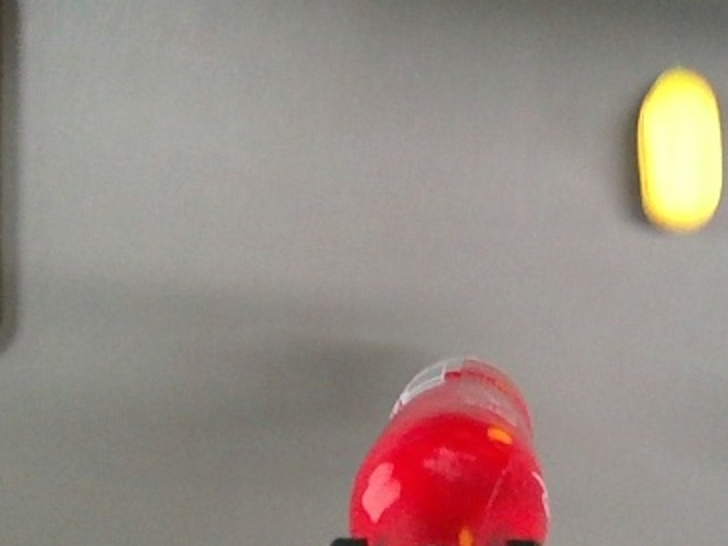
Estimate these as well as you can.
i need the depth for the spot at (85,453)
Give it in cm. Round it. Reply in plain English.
That's 56 centimetres.
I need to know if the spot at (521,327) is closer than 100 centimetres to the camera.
yes
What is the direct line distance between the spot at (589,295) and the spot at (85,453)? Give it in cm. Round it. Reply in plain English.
Roughly 36 centimetres in a straight line.
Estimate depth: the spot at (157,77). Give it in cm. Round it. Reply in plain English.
About 51 centimetres.
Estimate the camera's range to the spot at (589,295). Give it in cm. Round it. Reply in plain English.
Somewhere near 47 centimetres.
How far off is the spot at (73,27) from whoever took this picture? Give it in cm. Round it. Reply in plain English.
51 centimetres from the camera.
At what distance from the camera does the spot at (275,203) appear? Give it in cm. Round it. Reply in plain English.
Approximately 50 centimetres.
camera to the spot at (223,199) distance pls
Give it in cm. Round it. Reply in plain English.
Roughly 51 centimetres from the viewpoint.
